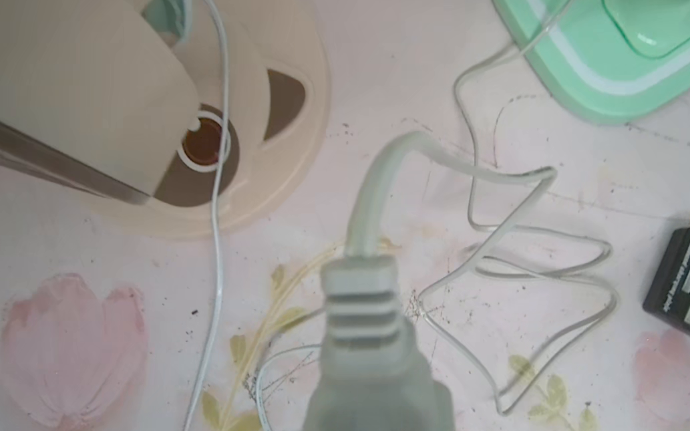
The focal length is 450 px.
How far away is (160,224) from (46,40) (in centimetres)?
24.4

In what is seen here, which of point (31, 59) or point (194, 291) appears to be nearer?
point (31, 59)

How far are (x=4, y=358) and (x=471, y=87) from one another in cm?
40.7

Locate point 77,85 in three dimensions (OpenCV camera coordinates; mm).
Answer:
(-70, -32, 132)

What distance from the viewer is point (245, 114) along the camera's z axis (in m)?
0.352

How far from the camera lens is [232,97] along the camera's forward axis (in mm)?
353

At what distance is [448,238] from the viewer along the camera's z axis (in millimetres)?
344

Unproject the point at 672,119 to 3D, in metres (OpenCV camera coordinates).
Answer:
(0.267, -0.073, 0.330)

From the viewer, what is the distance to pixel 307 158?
35.1 cm

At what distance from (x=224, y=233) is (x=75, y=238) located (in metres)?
0.115

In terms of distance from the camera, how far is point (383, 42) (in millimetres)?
373

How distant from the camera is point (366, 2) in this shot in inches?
14.94

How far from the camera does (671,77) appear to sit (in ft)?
1.034

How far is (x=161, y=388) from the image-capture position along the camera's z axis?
1.181ft

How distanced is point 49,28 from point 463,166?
0.918 ft

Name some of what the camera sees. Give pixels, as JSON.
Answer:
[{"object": "grey plug", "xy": [378, 405]}]

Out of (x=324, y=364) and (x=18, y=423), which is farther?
(x=18, y=423)

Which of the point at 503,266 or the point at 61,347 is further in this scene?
the point at 61,347
